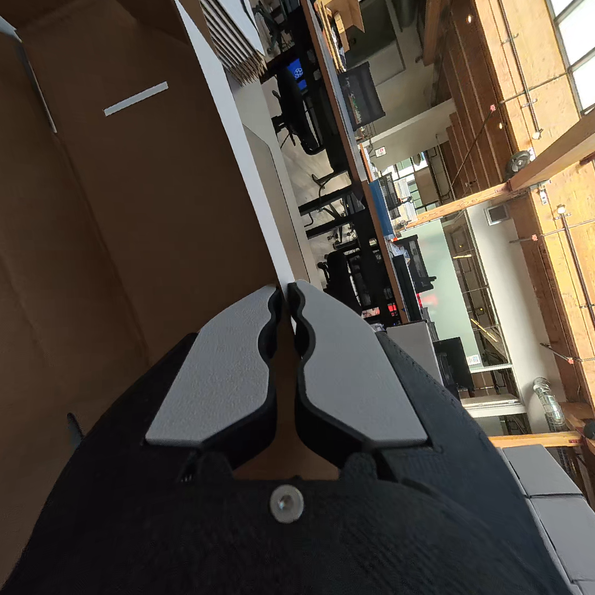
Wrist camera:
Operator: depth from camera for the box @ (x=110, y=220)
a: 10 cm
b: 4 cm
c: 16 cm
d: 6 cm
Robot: c
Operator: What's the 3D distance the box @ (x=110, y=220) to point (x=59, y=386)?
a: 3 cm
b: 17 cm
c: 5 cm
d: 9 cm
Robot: d
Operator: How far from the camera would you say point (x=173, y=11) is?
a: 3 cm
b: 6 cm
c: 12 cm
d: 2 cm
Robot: c
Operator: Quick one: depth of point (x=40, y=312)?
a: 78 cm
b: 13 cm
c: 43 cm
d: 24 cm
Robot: b
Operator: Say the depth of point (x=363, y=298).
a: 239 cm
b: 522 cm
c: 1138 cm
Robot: a
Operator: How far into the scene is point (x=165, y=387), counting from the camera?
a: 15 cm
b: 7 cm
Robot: b
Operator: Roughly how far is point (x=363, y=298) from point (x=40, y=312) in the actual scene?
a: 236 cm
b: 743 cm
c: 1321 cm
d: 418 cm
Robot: a
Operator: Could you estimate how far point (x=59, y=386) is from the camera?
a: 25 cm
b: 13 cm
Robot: b
